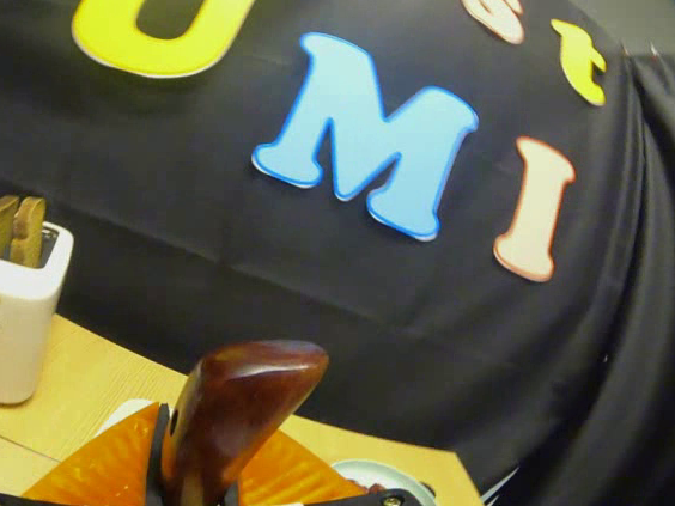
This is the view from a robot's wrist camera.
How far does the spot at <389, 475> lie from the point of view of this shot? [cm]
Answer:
46
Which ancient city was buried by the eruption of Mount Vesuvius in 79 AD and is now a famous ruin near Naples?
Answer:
Pompeii
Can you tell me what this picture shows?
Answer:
A robot gripper with orange fingers and a glossy brown object is over a light wooden table, in front of a black curtain decorated with colorful letters.
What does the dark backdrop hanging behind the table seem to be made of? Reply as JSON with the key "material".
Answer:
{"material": "fabric"}
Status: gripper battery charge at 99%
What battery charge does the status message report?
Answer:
99%
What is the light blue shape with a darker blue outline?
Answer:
It is a cutout of the letter M.
